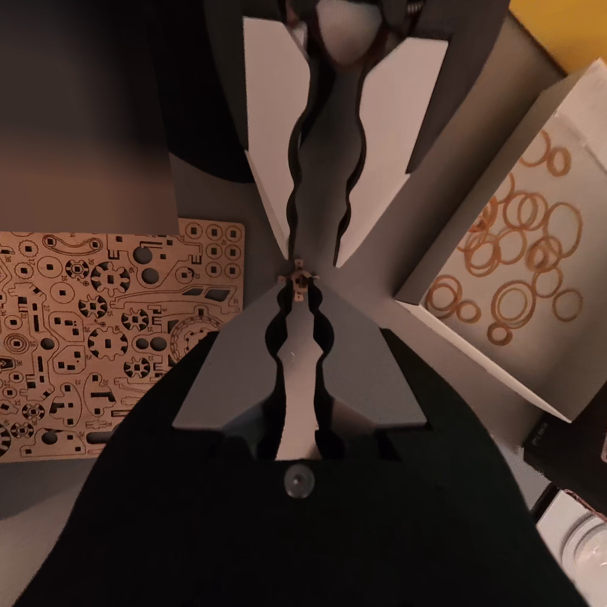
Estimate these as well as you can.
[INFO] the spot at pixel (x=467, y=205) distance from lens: 18.1 centimetres
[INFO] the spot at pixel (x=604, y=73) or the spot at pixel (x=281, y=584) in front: the spot at pixel (x=281, y=584)
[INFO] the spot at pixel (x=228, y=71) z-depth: 9.7 centimetres
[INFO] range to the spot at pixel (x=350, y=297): 19.1 centimetres
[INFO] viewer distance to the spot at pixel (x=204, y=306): 17.4 centimetres
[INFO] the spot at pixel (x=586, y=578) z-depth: 27.2 centimetres
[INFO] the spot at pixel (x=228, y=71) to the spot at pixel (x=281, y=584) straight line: 14.5 centimetres
